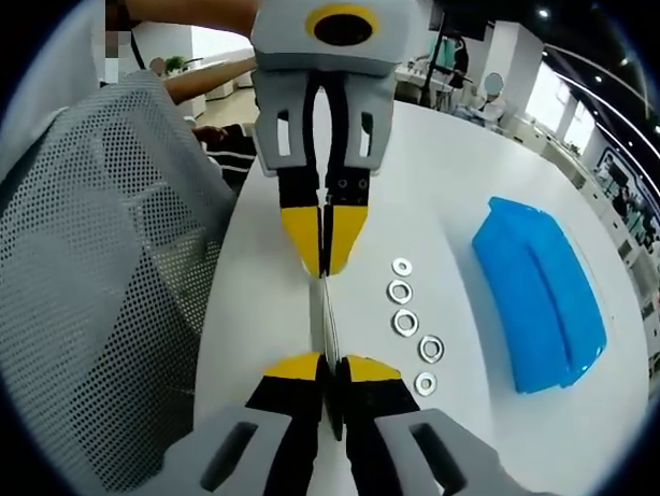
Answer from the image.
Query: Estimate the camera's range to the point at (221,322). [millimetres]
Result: 127 mm.
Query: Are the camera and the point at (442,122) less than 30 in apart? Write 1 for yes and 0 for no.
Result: 1
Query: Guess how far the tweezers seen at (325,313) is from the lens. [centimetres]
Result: 14 cm.
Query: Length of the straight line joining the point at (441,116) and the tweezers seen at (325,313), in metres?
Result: 0.63 m.
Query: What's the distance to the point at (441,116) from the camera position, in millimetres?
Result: 502 mm.
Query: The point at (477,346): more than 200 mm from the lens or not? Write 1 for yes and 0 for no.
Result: 0
